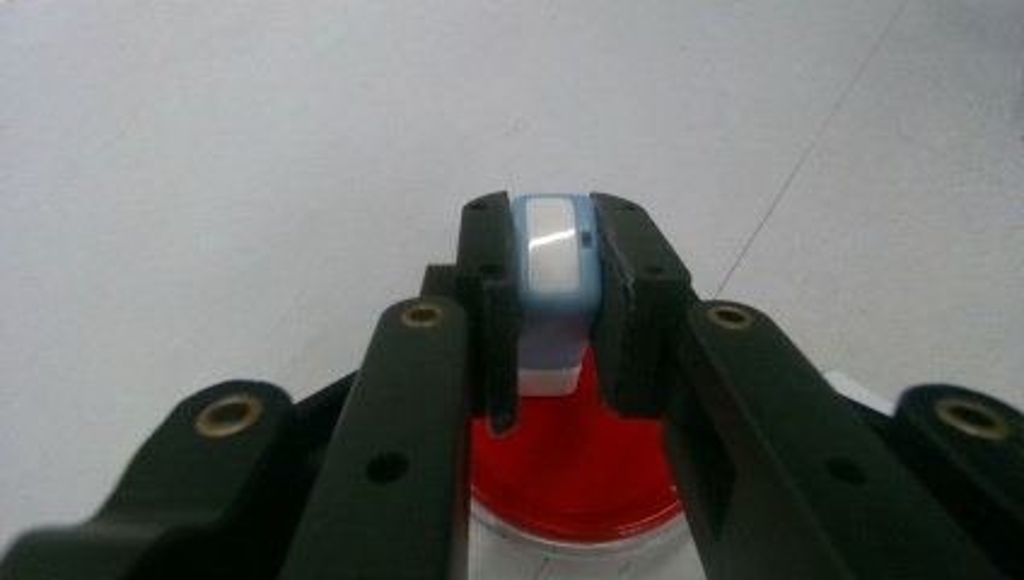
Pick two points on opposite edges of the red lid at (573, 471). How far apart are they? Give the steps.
Actual size ≈ 3.5 cm
Edge pixels: (529, 397), (615, 540)
Apparent size = √((615 − 529)² + (540 − 397)²) = 167 px
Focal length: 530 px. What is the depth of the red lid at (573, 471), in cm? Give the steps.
Distance = focal length × actual size ÷ apparent size = 530 × 3.5 ÷ 167 = 11.1 cm
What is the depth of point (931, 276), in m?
0.157
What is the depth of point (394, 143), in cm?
18.0
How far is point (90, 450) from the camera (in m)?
0.130
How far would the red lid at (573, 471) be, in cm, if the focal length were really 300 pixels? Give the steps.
Distance = focal length × actual size ÷ apparent size = 300 × 3.5 ÷ 167 = 6.3 cm
